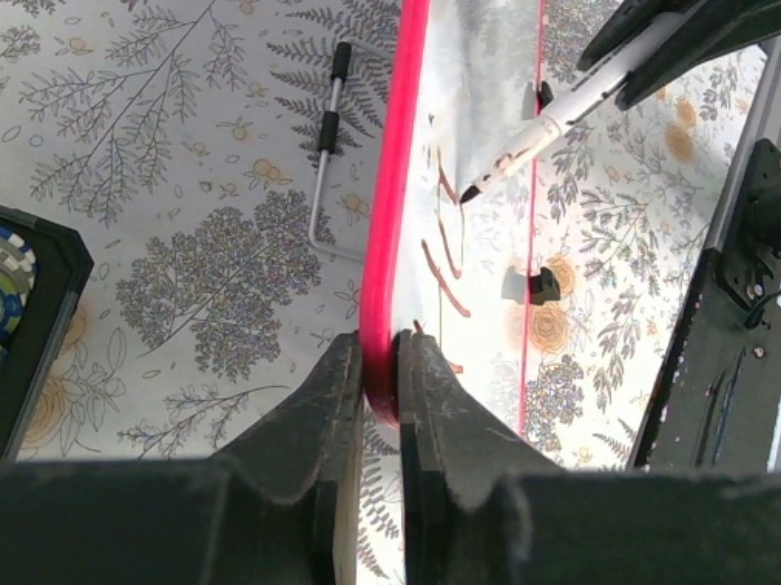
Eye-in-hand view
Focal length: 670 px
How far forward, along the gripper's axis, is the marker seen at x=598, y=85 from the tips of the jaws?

The marker seen at x=598, y=85: 8.2 centimeters.

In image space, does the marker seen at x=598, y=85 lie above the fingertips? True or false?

True.

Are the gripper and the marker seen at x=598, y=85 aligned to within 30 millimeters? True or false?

False.

